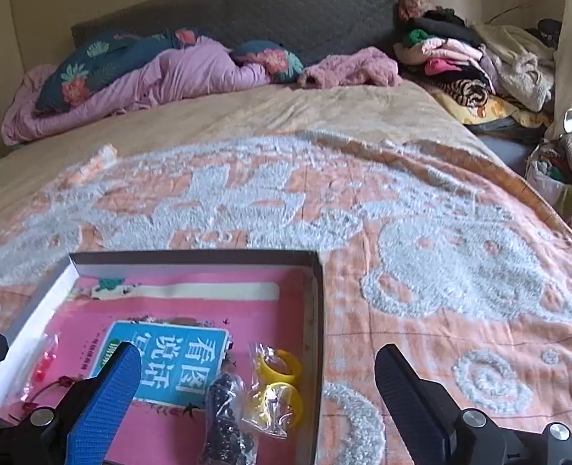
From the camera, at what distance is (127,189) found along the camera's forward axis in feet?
1.903

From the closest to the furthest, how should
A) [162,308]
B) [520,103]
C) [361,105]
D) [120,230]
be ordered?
[162,308]
[120,230]
[361,105]
[520,103]

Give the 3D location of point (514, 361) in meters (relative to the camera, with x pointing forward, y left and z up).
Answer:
(0.236, -0.209, -0.109)

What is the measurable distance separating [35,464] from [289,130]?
2.718 feet

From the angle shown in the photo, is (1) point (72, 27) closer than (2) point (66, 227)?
No

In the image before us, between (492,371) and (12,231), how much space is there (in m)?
0.781

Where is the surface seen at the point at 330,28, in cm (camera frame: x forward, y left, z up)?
(166.6, -27.4, 116.7)

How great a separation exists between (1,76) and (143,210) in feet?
8.845

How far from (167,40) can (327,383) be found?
5.717 ft

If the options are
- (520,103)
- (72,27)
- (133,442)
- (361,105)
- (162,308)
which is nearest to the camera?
(133,442)

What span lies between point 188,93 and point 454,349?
1415 millimetres

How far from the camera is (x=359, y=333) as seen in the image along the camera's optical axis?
0.938 feet

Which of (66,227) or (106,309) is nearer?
(106,309)

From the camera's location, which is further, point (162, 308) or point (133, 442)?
point (162, 308)

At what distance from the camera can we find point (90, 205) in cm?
54.5

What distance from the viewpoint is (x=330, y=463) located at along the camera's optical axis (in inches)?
7.48

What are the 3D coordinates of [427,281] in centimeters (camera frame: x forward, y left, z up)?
(33.6, -15.1, -5.0)

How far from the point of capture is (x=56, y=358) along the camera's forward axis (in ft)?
0.875

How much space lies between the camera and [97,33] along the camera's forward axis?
1.756 meters

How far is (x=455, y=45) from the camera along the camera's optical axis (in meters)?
1.231

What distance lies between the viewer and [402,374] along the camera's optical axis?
0.093 meters

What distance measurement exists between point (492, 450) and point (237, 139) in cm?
78.3

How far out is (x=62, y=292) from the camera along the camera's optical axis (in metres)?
0.340
